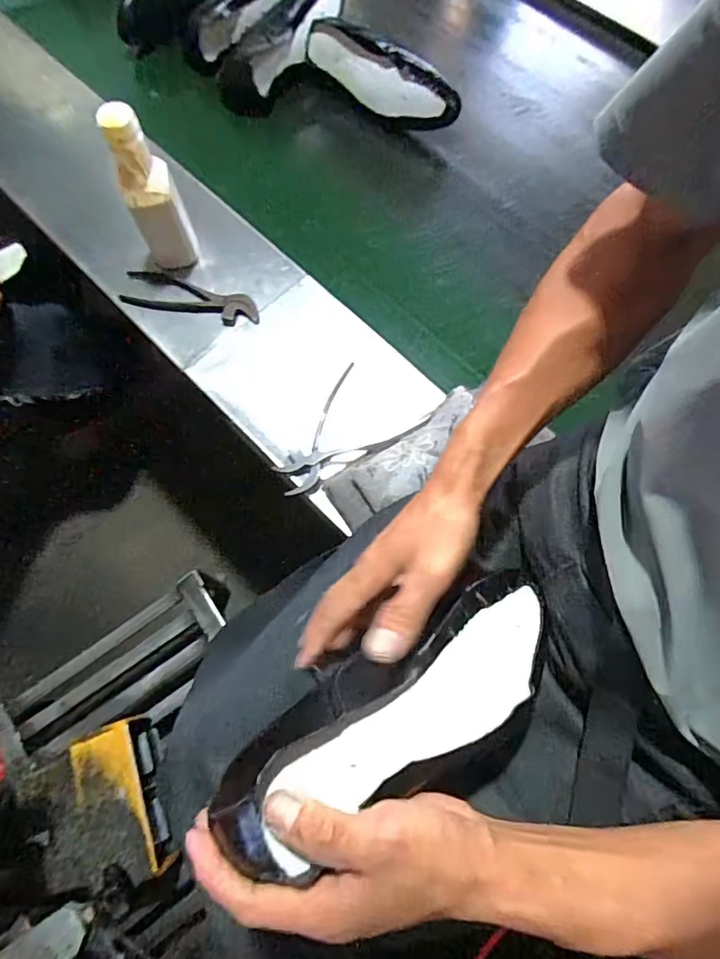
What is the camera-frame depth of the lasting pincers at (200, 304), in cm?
73.2
